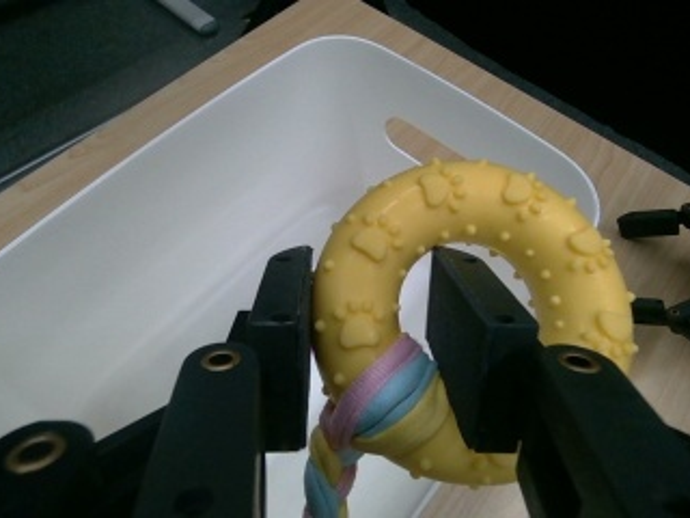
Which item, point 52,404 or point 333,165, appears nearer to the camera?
point 52,404

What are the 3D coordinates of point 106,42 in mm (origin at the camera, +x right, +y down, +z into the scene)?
(-701, -638, 1341)

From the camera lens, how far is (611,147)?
17.72 inches

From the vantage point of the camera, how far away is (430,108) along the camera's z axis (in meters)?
0.266

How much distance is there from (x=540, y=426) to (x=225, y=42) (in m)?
1.537

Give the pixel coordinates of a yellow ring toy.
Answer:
[568,247]

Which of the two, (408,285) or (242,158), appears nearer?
(242,158)

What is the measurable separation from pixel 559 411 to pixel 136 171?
20.2cm

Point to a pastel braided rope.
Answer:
(359,424)

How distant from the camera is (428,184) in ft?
0.280

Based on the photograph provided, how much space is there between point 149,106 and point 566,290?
415mm

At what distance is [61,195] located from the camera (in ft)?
1.179

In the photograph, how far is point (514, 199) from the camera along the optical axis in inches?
3.37

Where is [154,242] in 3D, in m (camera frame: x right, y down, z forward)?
(-0.104, -0.009, 0.250)

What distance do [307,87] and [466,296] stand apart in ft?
0.736

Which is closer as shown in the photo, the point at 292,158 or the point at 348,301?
the point at 348,301

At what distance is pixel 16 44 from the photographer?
1298 mm

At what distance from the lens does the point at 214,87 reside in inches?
16.98

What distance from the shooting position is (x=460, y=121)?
0.850 feet
